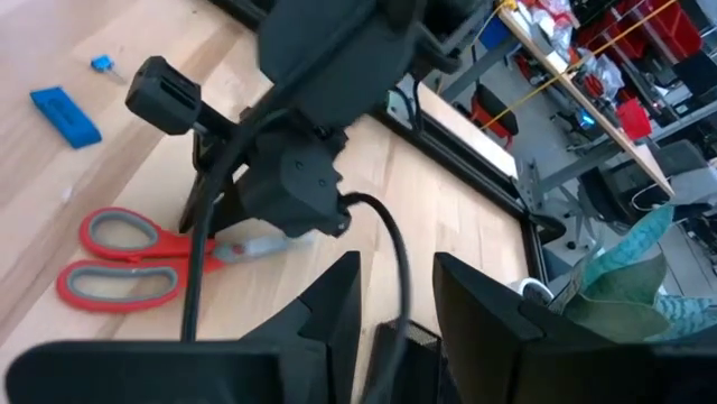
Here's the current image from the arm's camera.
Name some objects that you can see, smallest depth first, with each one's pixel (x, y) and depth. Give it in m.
- wooden desk: [48, 186]; 0.242 m
- red scissors: [166, 254]; 0.261 m
- small blue object: [54, 103]; 0.261 m
- green potted plant: [614, 294]; 0.309 m
- black mesh container: [422, 375]; 0.346 m
- clear plastic bag: [608, 73]; 2.201 m
- black office chair: [605, 196]; 2.694 m
- red plastic bin: [633, 46]; 3.799 m

